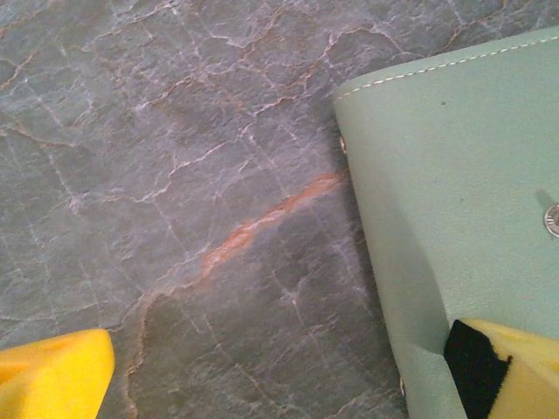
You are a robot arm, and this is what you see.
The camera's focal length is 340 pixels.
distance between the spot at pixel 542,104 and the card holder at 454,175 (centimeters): 3.3
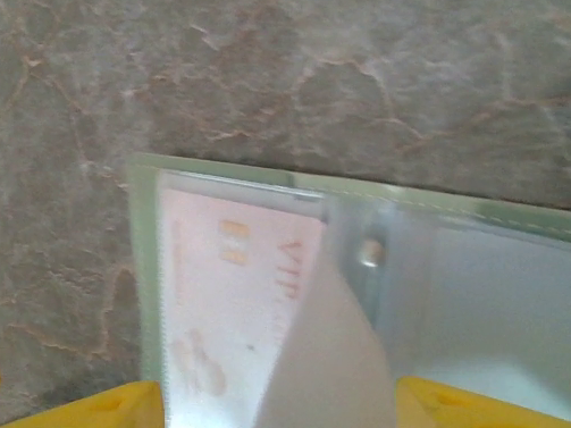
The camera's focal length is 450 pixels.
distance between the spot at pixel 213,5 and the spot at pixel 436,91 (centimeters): 6.6
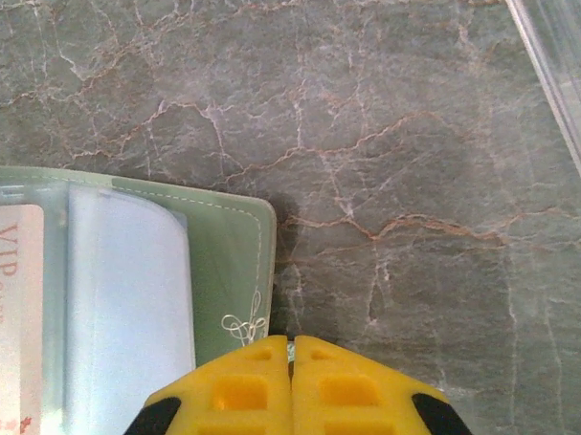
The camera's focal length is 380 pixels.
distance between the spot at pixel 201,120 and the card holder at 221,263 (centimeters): 4.2
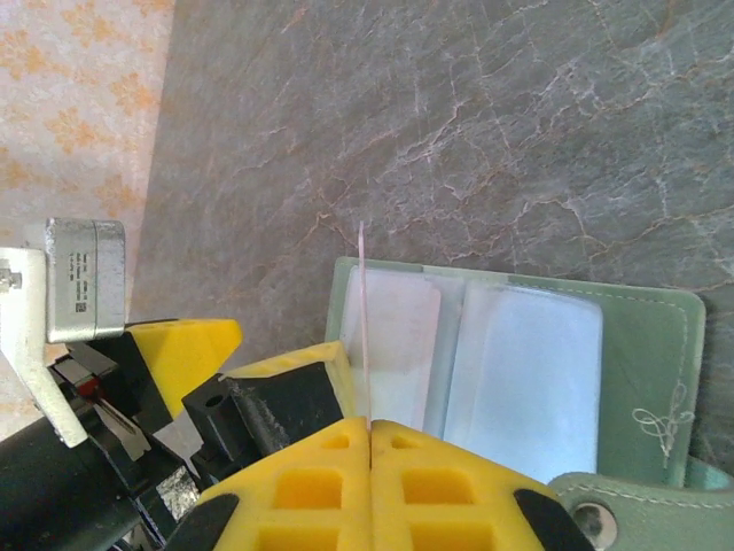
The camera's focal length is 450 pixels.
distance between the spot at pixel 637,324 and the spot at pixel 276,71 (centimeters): 30.3
